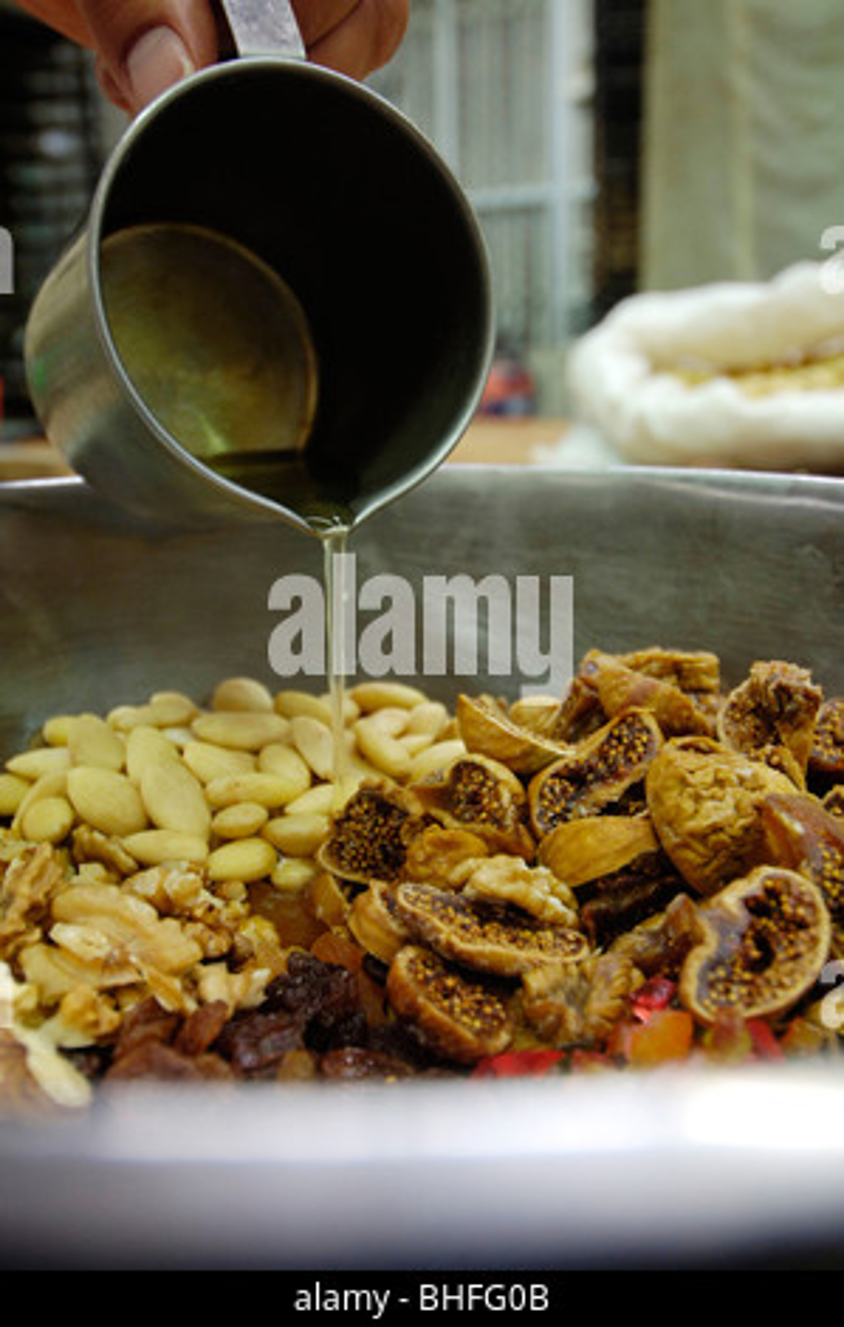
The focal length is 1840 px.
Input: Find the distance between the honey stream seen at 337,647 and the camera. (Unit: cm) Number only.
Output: 42.0
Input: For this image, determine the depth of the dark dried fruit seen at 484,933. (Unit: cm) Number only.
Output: 34.2
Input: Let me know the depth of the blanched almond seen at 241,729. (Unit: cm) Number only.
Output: 43.3
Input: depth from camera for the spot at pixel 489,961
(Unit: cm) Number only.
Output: 33.3
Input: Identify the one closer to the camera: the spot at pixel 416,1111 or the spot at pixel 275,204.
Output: spot at pixel 416,1111
